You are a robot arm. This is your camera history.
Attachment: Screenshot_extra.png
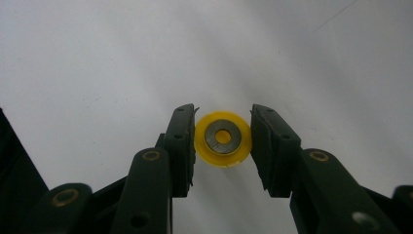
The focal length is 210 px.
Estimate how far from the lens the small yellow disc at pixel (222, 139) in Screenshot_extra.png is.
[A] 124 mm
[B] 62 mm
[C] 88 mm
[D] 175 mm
C
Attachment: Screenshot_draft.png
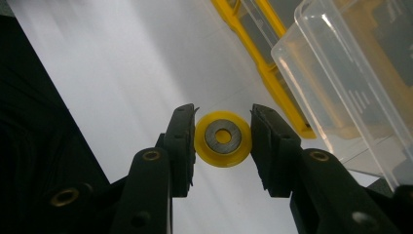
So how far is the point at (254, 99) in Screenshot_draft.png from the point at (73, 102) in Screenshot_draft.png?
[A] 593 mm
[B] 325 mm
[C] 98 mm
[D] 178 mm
B
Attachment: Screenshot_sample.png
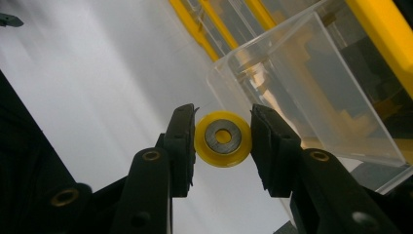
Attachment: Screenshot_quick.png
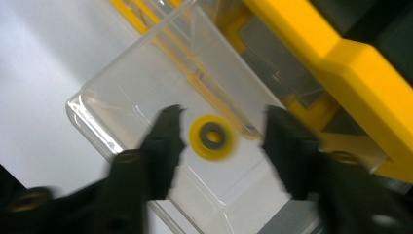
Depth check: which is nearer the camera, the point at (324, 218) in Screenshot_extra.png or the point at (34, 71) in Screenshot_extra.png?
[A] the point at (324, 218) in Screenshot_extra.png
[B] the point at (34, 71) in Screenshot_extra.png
A
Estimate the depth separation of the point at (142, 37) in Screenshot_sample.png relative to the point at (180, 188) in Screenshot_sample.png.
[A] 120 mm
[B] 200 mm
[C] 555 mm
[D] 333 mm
D
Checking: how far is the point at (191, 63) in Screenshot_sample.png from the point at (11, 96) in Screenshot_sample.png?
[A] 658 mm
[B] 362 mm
B
